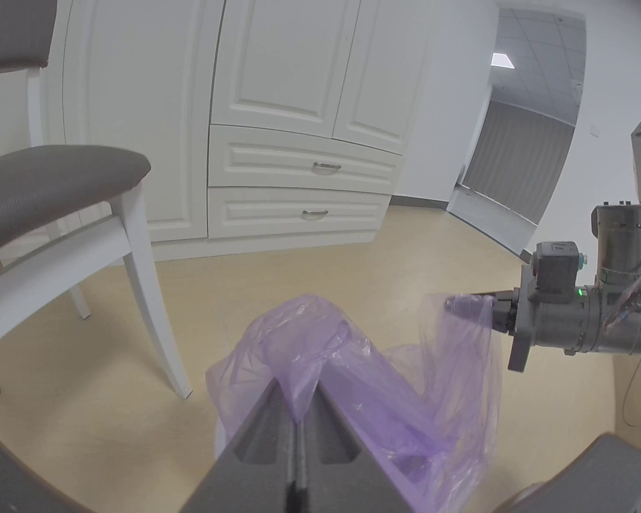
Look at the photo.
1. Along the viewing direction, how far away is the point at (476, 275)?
~115.6cm
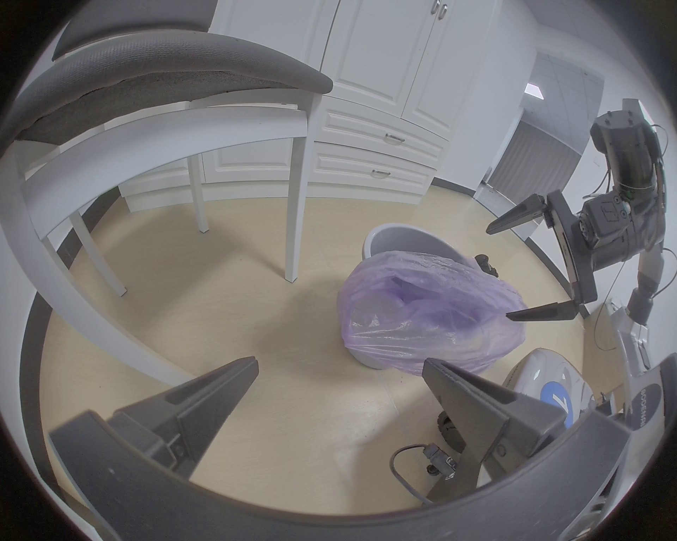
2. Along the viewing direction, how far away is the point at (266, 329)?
~37.6cm
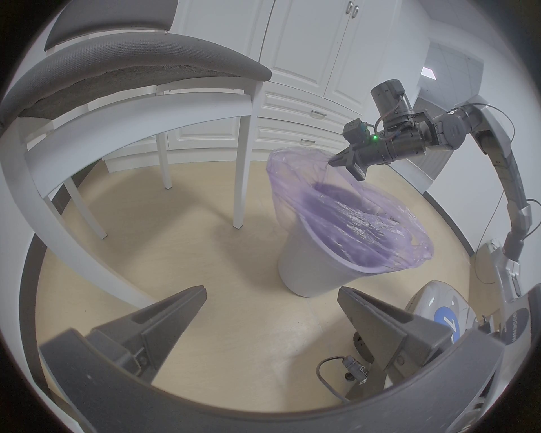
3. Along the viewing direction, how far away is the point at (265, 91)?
~55.7cm
